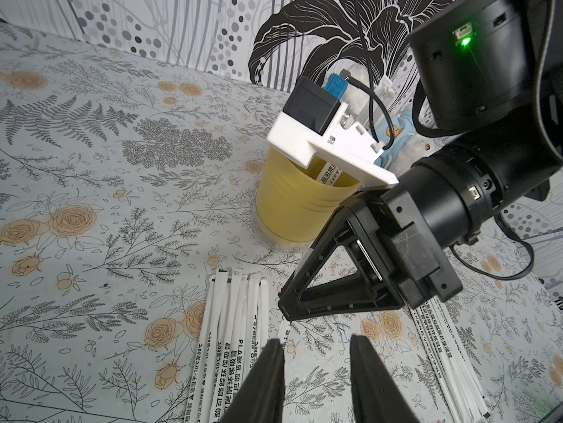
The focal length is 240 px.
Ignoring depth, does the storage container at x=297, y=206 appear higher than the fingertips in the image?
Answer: Yes.
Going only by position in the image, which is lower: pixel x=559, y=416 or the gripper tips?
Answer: In the image, pixel x=559, y=416 appears lower than the gripper tips.
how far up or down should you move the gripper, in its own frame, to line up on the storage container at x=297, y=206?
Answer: It's 2.7 centimetres down in the gripper's frame.
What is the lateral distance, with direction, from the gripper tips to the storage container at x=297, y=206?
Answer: Something like 1.9 centimetres left.
